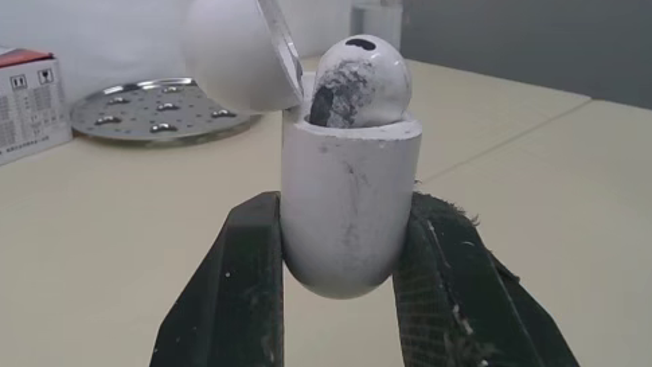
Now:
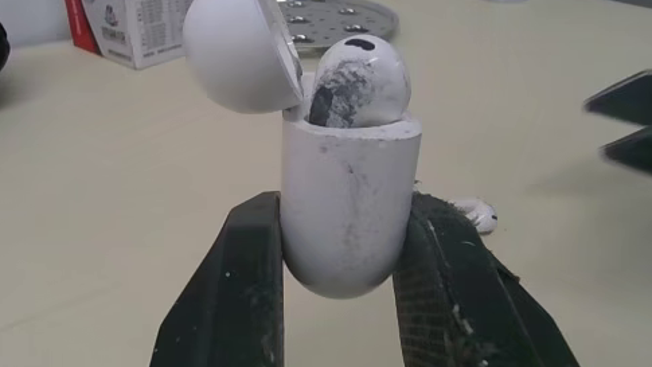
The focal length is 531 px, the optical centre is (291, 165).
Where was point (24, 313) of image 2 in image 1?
out of view
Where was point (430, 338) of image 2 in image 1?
on the gripper
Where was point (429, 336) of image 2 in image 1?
on the gripper
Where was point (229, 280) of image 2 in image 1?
on the gripper
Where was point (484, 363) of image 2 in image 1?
on the gripper
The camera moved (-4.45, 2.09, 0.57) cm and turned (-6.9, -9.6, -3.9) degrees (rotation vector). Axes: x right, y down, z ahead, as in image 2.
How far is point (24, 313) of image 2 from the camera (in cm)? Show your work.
Same point in image 1: out of view, so can't triangulate
Estimated depth ≈ 22.6 cm
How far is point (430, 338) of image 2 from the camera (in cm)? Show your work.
Same point in image 1: it moves with the camera, so can't triangulate
Estimated depth ≈ 6.9 cm
